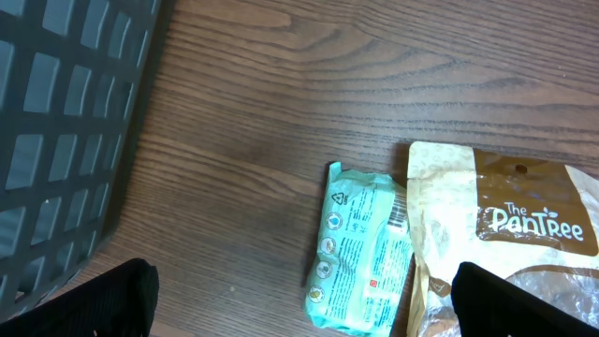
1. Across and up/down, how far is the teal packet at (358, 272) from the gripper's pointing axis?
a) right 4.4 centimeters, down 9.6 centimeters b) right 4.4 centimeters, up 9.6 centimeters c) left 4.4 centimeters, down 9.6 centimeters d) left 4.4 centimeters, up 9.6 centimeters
a) right 4.4 centimeters, down 9.6 centimeters
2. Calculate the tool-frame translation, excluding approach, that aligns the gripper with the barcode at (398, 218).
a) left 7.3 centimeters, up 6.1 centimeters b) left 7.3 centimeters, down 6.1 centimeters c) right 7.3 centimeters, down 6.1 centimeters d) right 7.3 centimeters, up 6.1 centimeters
c) right 7.3 centimeters, down 6.1 centimeters
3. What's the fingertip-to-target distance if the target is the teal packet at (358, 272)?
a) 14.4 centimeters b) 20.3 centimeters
a) 14.4 centimeters
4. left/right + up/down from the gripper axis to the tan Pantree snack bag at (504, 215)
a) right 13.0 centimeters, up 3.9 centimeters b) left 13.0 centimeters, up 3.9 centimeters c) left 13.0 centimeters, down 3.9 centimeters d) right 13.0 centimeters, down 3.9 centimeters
d) right 13.0 centimeters, down 3.9 centimeters
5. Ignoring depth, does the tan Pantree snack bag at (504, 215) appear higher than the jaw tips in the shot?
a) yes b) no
a) yes
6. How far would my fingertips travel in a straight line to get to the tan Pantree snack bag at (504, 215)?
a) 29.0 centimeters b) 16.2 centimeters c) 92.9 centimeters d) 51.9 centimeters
b) 16.2 centimeters
